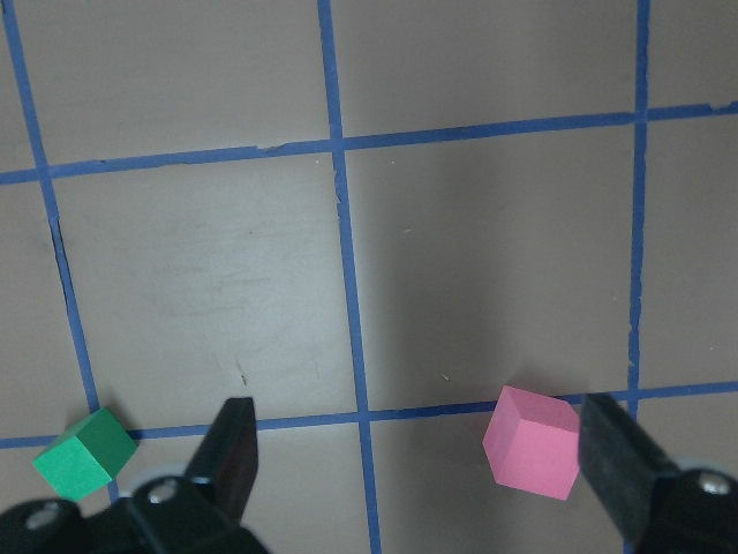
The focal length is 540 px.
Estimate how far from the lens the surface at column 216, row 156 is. Estimated at 16.8 in.
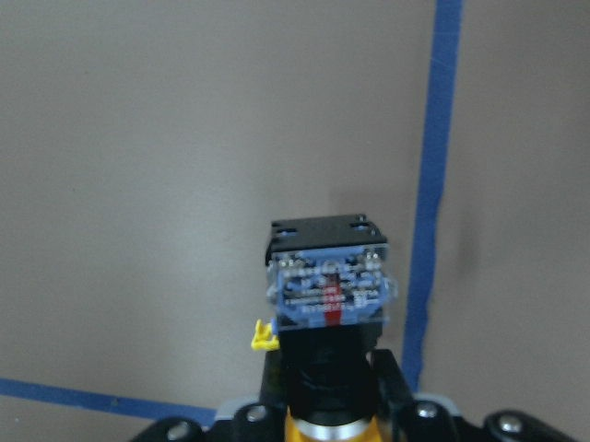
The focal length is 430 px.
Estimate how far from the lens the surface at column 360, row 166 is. Estimated at 6.7 in.
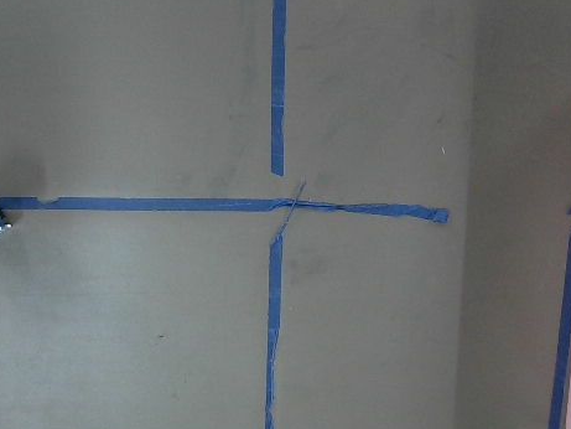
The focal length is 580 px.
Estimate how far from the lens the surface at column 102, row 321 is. Estimated at 17.8 in.
